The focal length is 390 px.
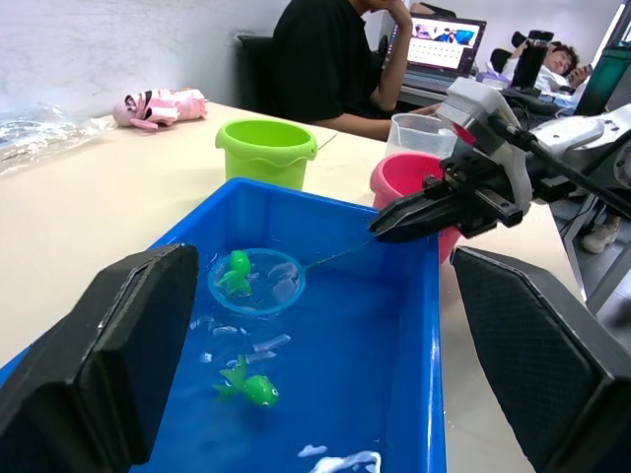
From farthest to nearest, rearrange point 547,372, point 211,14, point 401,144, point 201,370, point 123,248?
1. point 211,14
2. point 401,144
3. point 123,248
4. point 201,370
5. point 547,372

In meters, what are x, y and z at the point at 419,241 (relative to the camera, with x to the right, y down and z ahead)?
(0.078, 0.006, 0.277)

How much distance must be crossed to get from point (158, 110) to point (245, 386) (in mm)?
574

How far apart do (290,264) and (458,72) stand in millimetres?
1270

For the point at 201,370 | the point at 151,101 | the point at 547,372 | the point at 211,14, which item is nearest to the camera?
the point at 547,372

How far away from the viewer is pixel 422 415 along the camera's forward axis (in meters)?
0.17

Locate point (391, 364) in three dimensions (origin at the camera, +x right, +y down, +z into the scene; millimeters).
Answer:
(56, 90, 266)

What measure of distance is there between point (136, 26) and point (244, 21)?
327mm

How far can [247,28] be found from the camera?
1.00 meters

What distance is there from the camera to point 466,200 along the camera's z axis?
263 millimetres

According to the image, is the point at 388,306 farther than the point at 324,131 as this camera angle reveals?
No

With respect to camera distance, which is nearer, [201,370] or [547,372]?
[547,372]

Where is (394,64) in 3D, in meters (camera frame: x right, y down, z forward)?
(0.234, -0.467, 1.065)

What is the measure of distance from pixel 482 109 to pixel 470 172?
0.04 m

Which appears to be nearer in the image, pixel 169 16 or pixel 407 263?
pixel 407 263

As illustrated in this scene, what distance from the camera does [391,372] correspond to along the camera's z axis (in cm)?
26.1

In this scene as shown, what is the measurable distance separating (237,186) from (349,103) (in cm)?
85.4

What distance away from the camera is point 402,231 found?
26.9 centimetres

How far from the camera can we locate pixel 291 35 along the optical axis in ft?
3.15

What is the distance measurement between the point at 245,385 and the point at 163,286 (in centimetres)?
17.8

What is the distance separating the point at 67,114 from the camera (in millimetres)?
612

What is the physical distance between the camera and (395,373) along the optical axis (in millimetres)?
254

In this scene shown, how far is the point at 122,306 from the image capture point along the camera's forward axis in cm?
6.4
